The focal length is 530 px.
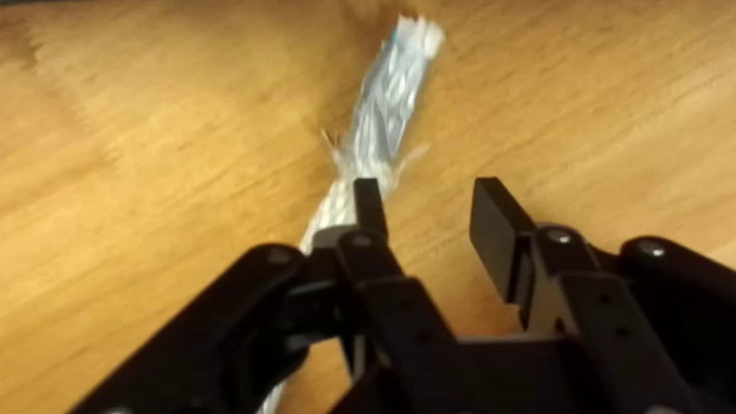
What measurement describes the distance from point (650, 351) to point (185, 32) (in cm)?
19.1

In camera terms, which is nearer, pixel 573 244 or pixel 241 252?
pixel 573 244

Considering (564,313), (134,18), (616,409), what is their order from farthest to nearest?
(134,18) > (564,313) > (616,409)

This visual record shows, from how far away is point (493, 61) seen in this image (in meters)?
0.228

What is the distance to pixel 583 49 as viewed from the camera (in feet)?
0.758

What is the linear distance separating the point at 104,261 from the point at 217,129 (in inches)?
2.93

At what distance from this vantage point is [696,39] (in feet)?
0.776

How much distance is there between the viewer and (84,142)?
0.204 metres

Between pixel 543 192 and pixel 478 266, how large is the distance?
0.045 metres

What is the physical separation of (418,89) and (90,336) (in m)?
0.179

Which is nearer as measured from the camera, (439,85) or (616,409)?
(616,409)

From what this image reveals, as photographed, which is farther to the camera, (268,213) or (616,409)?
(268,213)

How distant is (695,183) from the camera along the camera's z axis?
0.842ft

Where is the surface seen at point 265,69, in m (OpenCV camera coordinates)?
(-0.042, -0.056, 0.213)

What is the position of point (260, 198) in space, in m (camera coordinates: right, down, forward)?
(-0.046, -0.004, 0.226)

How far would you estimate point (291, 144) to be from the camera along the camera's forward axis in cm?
22.3

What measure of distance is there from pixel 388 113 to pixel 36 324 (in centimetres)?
17.8

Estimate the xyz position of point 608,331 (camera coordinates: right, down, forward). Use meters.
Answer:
(0.039, 0.020, 0.087)

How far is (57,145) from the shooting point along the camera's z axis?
20.5cm

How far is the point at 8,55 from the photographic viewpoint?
0.197 metres

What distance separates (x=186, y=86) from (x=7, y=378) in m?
0.159

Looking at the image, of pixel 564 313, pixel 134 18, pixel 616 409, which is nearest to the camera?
pixel 616 409

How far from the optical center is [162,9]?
0.652 ft
